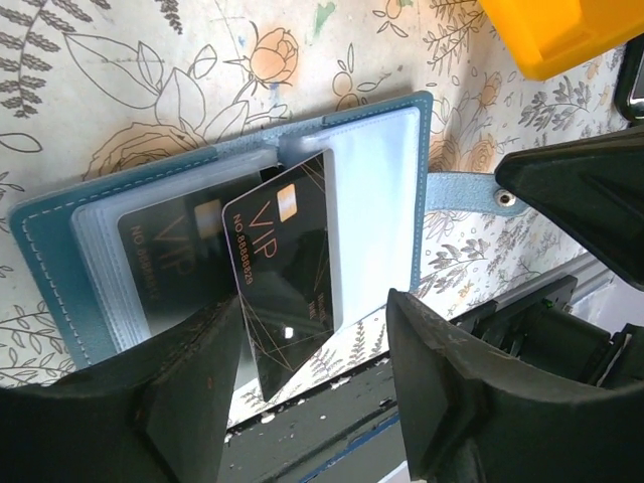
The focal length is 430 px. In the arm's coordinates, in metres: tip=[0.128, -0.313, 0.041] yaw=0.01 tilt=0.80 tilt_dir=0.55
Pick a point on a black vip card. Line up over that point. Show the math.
Black vip card: pixel (276, 216)
Going straight down, the gripper lands at: (290, 282)
Gap right in the picture: about -0.005 m
Gap up in the picture: about 0.027 m
Picture right, in the arm's axes = (cos(yaw), sin(yaw)) = (cos(0.01), sin(0.01)) = (1.000, 0.010)
Picture up, in the arm's axes = (-sin(yaw), cos(yaw)) = (-0.010, 1.000)
Move = gap right * picture right + gap up * picture up = -0.005 * (1.000, 0.010) + 0.027 * (-0.010, 1.000) = (-0.005, 0.027) m
Target = tip + move = (0.128, -0.313) + (-0.005, 0.027) = (0.123, -0.286) m
Length of the move = sqrt((-0.005)^2 + 0.027^2) = 0.027 m
Lined up before moving (within 0.02 m)? 0.027 >= 0.02, so no
